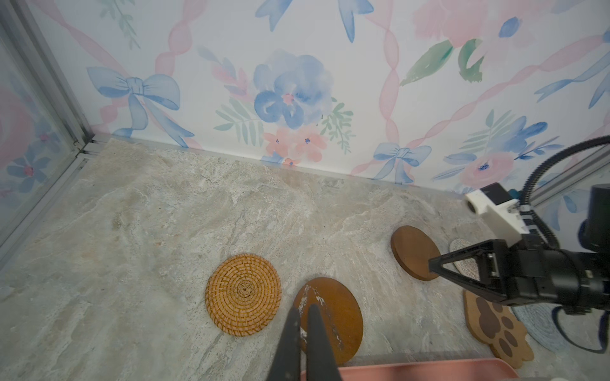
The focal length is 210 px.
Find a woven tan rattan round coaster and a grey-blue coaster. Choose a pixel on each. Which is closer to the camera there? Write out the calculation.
Woven tan rattan round coaster: pixel (244, 289), depth ≈ 31.4 cm
Grey-blue coaster: pixel (532, 315), depth ≈ 42.2 cm
Depths: 31.4 < 42.2
Closer: woven tan rattan round coaster
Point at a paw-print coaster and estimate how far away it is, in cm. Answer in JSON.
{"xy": [494, 326], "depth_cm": 38.4}
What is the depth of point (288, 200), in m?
0.440
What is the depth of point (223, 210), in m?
0.387
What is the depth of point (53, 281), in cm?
26.7
